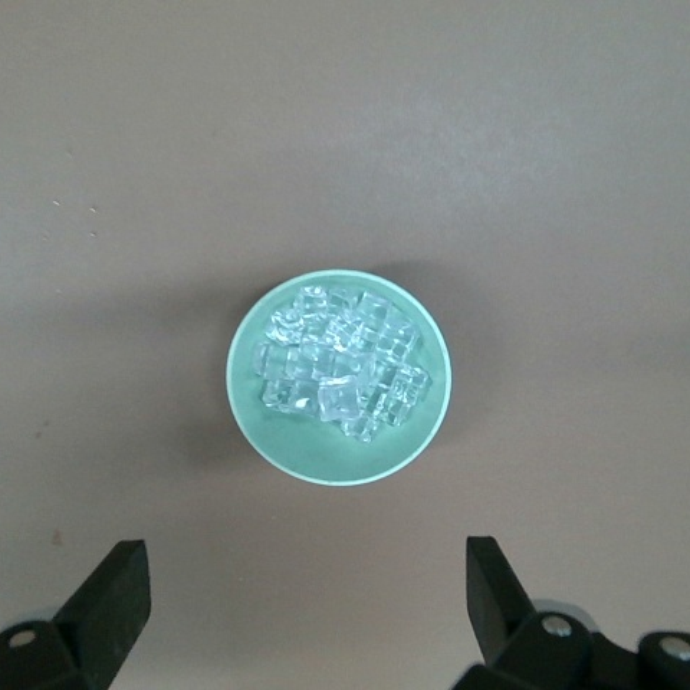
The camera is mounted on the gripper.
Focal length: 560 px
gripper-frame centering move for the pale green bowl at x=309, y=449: Left: 1.0 centimetres, then down: 2.9 centimetres.
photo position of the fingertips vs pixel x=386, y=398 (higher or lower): Lower.
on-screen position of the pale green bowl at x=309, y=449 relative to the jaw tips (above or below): Above.
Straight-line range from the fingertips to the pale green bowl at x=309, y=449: 19.8 centimetres.
